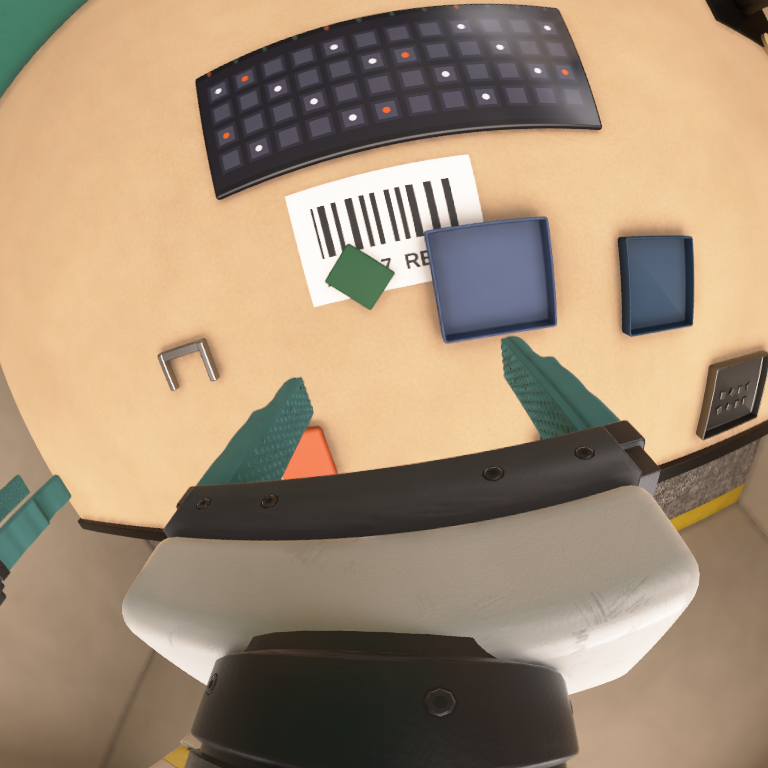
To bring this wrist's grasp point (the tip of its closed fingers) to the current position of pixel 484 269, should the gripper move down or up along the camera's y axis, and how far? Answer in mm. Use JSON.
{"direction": "up", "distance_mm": 117}

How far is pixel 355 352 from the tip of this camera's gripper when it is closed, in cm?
20.9

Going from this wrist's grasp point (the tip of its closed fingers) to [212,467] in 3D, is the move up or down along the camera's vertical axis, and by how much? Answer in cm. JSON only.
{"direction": "down", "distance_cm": 3.5}

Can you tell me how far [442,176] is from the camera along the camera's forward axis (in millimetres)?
301

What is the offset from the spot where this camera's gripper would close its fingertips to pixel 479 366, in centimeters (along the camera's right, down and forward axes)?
(10.1, -1.7, 19.9)

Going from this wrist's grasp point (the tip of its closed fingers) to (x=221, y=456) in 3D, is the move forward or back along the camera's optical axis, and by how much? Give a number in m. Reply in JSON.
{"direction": "back", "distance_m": 0.065}

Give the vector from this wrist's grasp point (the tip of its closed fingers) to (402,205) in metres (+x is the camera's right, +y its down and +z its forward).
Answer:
(0.009, -0.180, 0.132)

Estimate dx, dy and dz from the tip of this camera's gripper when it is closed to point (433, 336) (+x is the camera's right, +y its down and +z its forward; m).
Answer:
(0.045, -0.049, 0.189)

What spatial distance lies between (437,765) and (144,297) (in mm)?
508

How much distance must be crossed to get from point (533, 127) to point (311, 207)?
256 mm

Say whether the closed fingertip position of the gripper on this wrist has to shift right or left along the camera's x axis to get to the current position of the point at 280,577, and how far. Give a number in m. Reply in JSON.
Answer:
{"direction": "left", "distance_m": 0.028}

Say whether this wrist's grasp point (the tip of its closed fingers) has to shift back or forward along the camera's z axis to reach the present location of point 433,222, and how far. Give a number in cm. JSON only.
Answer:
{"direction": "forward", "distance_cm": 13.7}

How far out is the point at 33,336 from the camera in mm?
408

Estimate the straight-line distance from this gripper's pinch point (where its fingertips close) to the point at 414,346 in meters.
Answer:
0.200

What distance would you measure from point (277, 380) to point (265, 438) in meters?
0.288

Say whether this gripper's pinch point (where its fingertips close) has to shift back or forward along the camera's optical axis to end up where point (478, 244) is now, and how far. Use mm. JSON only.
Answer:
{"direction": "forward", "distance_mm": 139}

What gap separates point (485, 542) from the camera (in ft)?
0.163

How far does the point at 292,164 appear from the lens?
11.65 inches

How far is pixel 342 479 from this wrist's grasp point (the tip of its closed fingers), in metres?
0.114

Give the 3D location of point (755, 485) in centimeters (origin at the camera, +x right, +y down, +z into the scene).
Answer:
(260.8, 71.3, 126.9)
